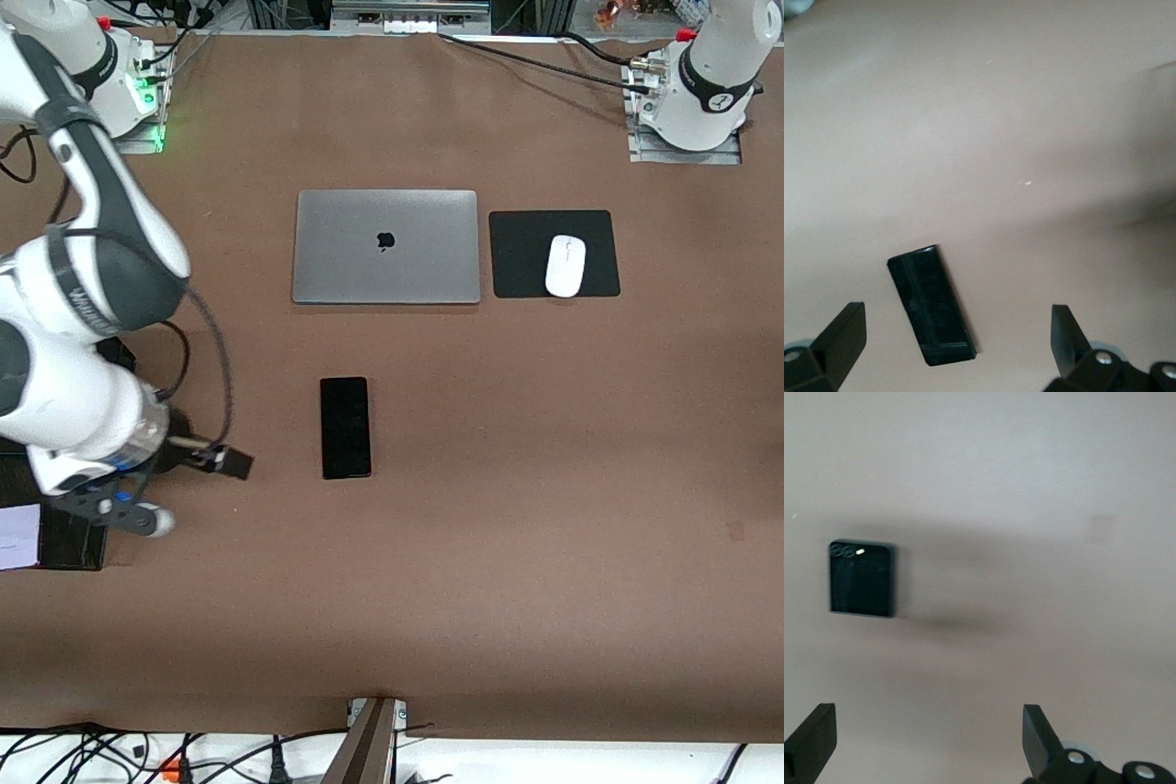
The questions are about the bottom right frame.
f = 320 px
- How far does the folded phone near (x=863, y=578) lie from the point of view of this shot (cm)? Return JSON.
- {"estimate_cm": 34.2}
- Would you mind estimating how wide the folded phone near (x=863, y=578) is (cm)? Return JSON.
- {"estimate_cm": 7.3}
